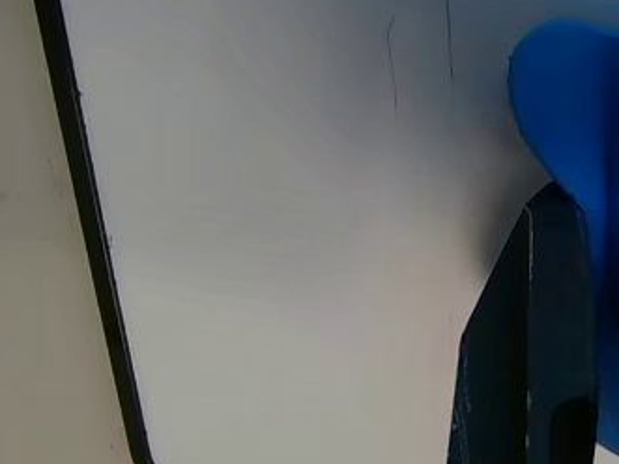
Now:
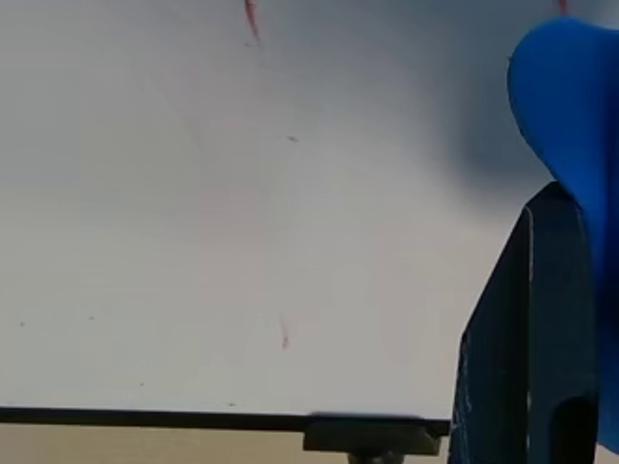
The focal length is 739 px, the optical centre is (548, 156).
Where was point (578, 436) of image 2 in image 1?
on the gripper
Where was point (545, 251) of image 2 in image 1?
on the gripper
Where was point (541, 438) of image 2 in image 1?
on the gripper
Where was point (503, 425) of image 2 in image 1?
on the gripper
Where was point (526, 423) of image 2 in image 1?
on the gripper
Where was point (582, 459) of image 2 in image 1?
on the gripper
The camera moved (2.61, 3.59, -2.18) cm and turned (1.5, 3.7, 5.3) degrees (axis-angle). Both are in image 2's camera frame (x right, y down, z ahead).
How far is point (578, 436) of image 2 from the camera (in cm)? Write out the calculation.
Match in image 1: it moves with the camera, so can't triangulate
Depth ≈ 8.0 cm
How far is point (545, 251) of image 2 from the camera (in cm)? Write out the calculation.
Match in image 1: it moves with the camera, so can't triangulate
Depth ≈ 9.8 cm
